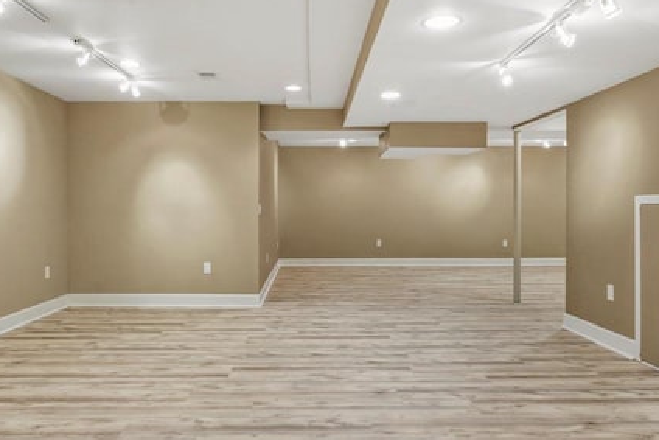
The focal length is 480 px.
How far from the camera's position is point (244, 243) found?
6.06m

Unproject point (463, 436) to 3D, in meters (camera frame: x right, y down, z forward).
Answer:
(0.73, 1.18, 2.67)

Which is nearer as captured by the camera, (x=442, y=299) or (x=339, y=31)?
(x=339, y=31)

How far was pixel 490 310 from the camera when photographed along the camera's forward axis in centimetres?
609

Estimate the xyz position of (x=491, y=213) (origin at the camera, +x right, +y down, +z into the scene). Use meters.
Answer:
(3.47, -0.13, 10.44)

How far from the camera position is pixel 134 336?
15.3 feet

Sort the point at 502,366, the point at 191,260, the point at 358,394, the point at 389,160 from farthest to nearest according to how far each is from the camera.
the point at 389,160
the point at 191,260
the point at 502,366
the point at 358,394

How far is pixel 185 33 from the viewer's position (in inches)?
141

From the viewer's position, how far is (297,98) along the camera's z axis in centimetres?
584

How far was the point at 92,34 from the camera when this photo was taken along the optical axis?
3603mm

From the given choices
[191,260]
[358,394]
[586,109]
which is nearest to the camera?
[358,394]

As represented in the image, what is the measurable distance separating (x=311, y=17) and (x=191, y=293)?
4.01 meters

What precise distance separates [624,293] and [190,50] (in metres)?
4.33

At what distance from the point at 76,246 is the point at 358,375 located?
4.25 metres

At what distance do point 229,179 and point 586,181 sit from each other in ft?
13.2

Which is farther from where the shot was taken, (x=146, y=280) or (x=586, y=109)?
(x=146, y=280)

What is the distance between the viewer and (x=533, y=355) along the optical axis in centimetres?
423

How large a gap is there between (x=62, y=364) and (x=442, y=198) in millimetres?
8161

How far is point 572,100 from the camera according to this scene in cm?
504

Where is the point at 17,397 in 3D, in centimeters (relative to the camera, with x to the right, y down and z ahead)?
(-207, 118, 315)

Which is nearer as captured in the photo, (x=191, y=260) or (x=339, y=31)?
(x=339, y=31)

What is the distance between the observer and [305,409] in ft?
9.85

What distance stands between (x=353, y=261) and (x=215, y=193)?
4961 millimetres
